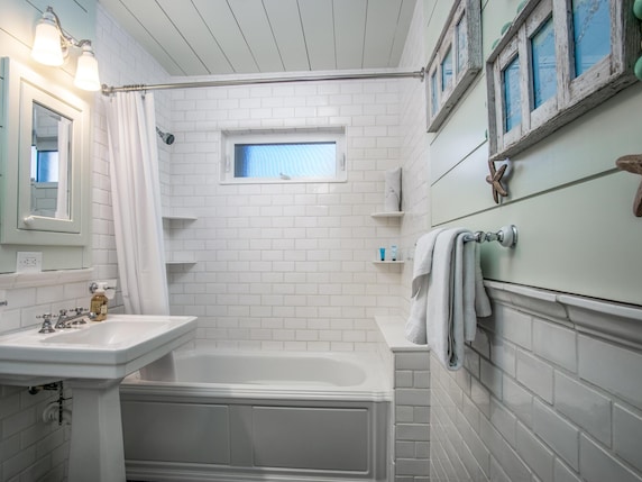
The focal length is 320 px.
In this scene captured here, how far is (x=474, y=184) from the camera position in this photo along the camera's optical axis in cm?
109

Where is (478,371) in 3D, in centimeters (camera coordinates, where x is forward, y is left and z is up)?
(108, -52, -43)

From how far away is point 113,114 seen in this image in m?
1.94

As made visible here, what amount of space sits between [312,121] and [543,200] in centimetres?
219

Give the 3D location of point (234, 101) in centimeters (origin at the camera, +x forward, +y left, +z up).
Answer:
(268, 73, 116)

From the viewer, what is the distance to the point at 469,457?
3.75 feet

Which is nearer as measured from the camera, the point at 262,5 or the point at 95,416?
the point at 95,416

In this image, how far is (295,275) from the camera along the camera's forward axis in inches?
103

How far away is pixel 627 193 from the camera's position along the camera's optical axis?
0.50 meters

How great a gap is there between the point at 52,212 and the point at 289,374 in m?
1.87

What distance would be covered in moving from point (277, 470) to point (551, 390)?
65.8 inches

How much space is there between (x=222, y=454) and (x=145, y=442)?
0.46 m

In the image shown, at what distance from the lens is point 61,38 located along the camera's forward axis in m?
1.59

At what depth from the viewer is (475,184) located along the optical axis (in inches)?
42.7

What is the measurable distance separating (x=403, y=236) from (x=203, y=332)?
1.79m

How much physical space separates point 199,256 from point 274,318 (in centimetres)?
81

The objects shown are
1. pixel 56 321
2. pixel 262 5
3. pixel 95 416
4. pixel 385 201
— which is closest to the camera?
pixel 95 416

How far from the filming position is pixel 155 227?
1.95 metres

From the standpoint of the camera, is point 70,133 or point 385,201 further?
point 385,201

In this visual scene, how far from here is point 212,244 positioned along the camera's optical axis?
2.67 m

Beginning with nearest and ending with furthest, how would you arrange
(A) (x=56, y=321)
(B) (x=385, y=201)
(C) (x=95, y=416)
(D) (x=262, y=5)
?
(C) (x=95, y=416), (A) (x=56, y=321), (D) (x=262, y=5), (B) (x=385, y=201)

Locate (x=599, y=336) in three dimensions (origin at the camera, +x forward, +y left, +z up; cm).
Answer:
(56, -48, -16)

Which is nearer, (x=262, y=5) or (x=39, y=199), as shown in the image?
(x=39, y=199)
